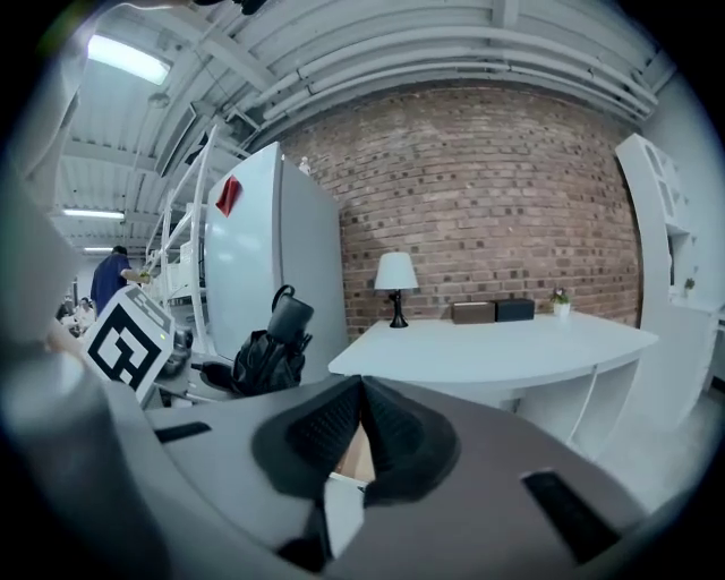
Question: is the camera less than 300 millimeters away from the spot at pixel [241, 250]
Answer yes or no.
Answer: No.

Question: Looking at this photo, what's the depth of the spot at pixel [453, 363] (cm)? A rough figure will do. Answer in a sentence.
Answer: The spot at pixel [453, 363] has a depth from the camera of 43 centimeters.

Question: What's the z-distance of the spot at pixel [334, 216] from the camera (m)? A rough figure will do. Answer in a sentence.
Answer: The camera is separated from the spot at pixel [334, 216] by 0.94 meters.

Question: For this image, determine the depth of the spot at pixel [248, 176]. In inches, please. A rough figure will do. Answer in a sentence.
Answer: Seen from the camera, the spot at pixel [248, 176] lies at a depth of 20 inches.

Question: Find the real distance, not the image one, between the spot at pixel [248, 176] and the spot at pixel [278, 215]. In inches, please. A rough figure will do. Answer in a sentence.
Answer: The 3D distance between the spot at pixel [248, 176] and the spot at pixel [278, 215] comes to 9 inches.

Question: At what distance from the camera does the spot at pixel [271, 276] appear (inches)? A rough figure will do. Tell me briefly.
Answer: The spot at pixel [271, 276] sits 20 inches from the camera.

